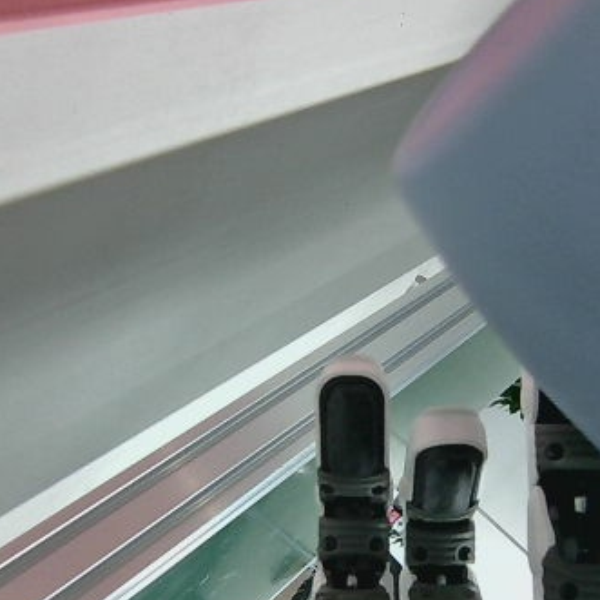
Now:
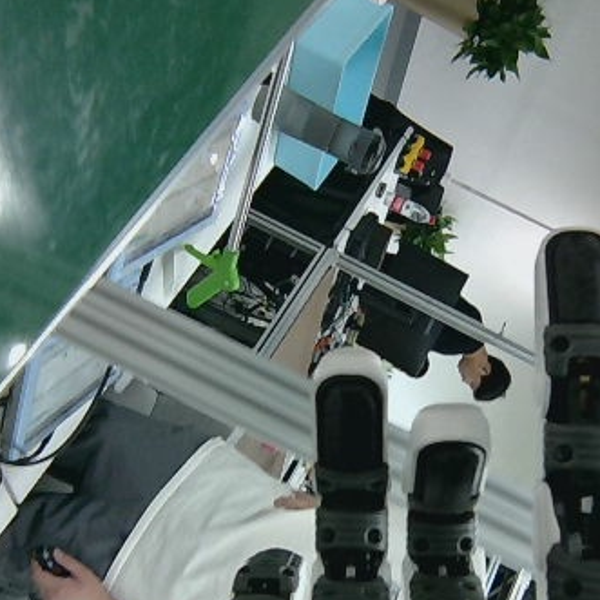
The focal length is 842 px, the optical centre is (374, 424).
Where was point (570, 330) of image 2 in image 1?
moved
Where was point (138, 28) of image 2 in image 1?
out of view
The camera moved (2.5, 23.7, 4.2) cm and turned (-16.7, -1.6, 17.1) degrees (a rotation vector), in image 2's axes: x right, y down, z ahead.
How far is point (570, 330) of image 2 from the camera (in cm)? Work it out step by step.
Same point in image 1: it moved, so can't triangulate
Depth by eye: about 17.8 cm
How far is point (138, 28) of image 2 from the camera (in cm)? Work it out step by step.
Same point in image 1: out of view, so can't triangulate
Depth by eye: about 41.8 cm
